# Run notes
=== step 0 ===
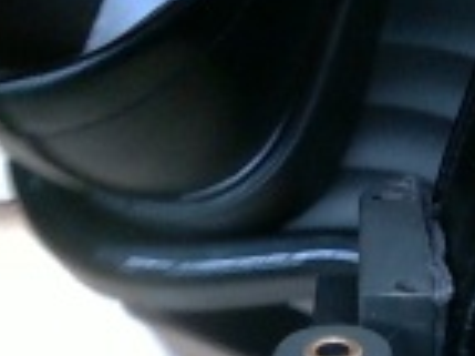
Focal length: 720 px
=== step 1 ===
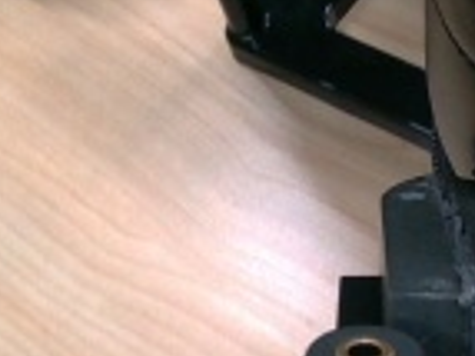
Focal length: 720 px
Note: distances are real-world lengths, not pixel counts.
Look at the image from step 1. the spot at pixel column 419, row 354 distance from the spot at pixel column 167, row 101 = 28.2 cm
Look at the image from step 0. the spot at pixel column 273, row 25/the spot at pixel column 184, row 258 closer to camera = The spot at pixel column 273, row 25
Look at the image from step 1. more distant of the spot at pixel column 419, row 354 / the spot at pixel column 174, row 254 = The spot at pixel column 174, row 254
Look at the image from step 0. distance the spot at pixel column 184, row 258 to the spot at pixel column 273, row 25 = 7.5 cm
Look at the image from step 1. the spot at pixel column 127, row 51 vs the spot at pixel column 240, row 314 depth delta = 9.1 cm
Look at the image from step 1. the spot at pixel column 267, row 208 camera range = 29.6 cm
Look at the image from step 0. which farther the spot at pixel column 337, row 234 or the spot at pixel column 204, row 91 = The spot at pixel column 337, row 234
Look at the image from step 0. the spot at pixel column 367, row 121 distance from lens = 20.3 cm
